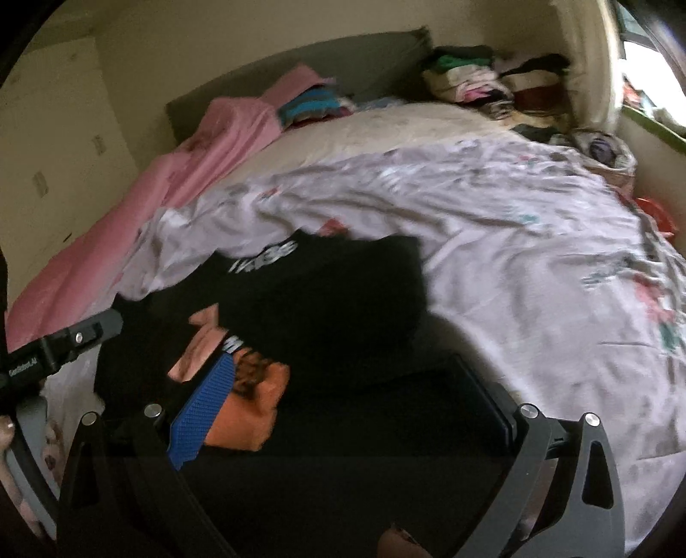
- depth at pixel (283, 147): 1033 mm.
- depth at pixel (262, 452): 157 mm.
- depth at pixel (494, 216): 317 mm.
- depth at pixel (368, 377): 192 mm.
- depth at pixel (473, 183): 395 mm.
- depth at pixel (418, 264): 257 mm.
